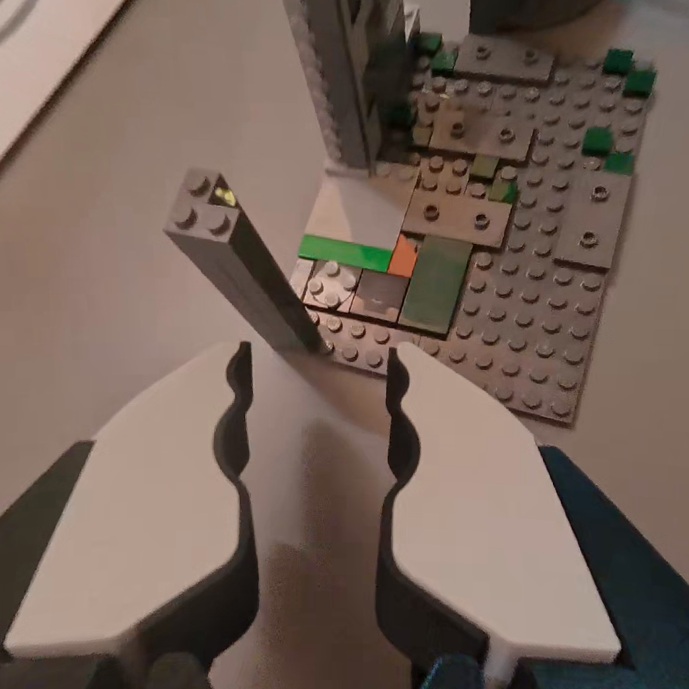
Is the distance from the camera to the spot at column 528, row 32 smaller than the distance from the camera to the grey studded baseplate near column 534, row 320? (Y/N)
N.
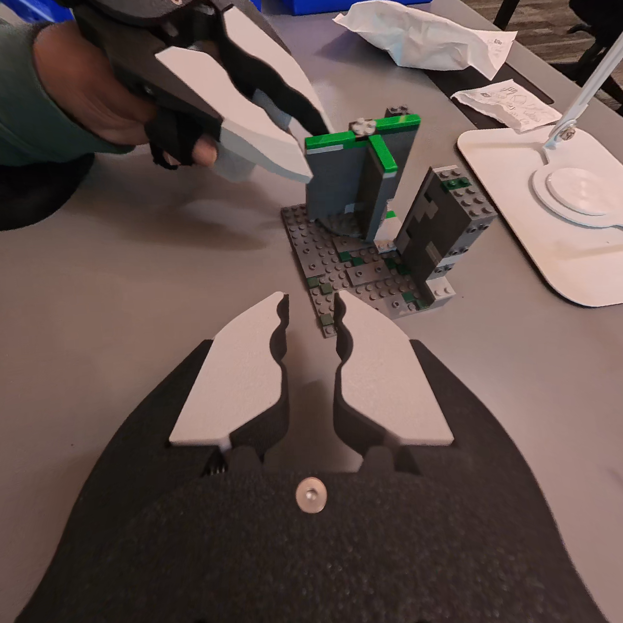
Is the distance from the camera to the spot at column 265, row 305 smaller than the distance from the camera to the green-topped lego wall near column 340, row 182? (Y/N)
Y.
